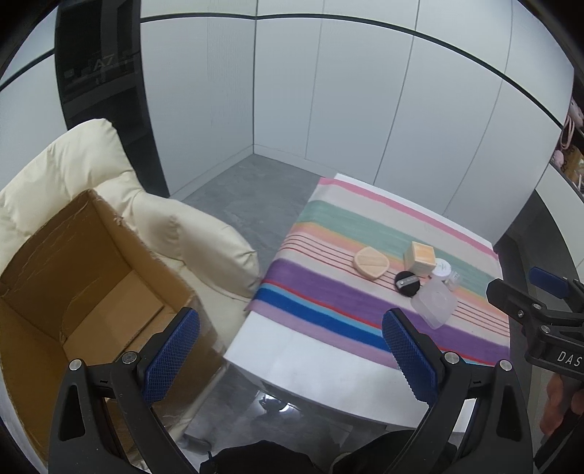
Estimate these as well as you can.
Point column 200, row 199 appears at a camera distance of one hundred twenty centimetres.
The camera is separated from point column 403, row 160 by one hundred five centimetres.
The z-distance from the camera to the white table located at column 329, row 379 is twenty-seven centimetres.
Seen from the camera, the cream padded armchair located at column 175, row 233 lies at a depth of thirty-seven centimetres.
